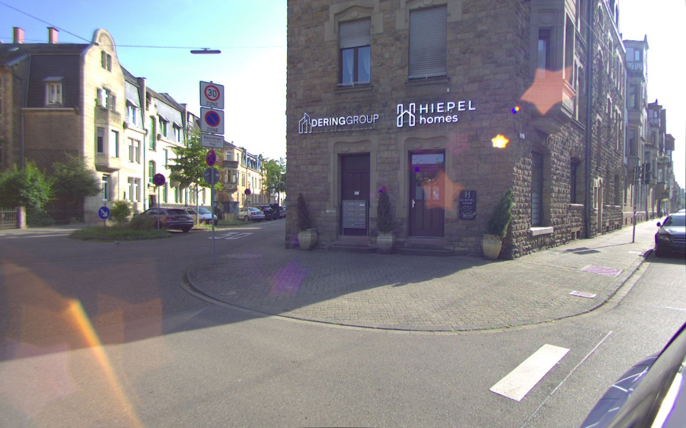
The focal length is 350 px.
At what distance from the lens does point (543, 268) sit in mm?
8383

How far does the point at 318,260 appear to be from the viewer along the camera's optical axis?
366 inches

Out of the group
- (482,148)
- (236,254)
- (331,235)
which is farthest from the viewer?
(331,235)

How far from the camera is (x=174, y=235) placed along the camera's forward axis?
59.8ft

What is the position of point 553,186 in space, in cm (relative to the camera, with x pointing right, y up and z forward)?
(754, 81, 1245)

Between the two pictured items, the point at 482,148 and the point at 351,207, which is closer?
the point at 482,148

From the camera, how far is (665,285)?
7.10m

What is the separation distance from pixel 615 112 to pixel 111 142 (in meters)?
36.7

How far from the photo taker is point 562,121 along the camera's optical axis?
455 inches

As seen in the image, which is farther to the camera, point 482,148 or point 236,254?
point 236,254

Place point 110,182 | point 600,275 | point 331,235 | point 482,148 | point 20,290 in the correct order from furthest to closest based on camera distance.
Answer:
point 110,182 > point 331,235 > point 482,148 > point 600,275 > point 20,290

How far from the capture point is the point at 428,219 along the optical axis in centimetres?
1111

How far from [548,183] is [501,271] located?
6361 millimetres

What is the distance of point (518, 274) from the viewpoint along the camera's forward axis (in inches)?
304

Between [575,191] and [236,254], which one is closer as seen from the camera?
[236,254]

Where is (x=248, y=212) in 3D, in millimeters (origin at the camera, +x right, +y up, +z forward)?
(-8831, -256, 34970)

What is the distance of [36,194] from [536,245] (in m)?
27.8

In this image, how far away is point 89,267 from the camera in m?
8.75

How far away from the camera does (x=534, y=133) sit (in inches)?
430

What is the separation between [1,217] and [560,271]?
2774 cm

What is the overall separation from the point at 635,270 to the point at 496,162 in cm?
411

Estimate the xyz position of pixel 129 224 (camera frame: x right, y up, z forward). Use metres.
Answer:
(-10.59, -0.73, 17.95)

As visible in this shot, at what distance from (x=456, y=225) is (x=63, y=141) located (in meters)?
30.5
